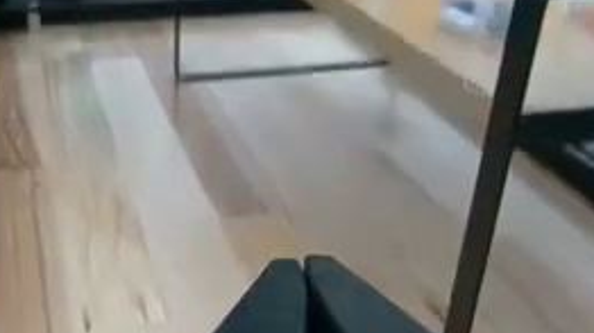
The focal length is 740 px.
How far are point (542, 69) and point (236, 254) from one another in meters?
0.199

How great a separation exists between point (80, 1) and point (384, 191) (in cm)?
39.1

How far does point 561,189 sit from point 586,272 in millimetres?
87

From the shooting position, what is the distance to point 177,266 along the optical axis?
14.56 inches

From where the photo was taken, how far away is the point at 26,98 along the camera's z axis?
53.5 centimetres

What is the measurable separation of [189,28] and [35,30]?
14.4 cm

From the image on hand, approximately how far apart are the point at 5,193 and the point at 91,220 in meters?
0.062

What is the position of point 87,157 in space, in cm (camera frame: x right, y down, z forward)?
(-13.6, -0.6, 46.4)

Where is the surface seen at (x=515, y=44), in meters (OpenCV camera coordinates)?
(0.055, -0.031, 0.193)

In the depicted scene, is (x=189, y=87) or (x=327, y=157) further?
(x=189, y=87)

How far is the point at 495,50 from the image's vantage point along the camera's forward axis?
245mm

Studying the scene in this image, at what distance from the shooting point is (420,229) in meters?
0.416

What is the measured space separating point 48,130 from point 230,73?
0.165m

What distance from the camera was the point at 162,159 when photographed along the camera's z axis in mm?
467

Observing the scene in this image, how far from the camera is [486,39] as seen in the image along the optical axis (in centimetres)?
25.5

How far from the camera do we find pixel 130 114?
20.55 inches

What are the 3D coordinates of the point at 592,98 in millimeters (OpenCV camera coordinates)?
(82, -19, 215)

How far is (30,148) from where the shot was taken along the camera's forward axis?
1.536 feet

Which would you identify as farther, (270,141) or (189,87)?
(189,87)

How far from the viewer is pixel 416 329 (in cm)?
8.2
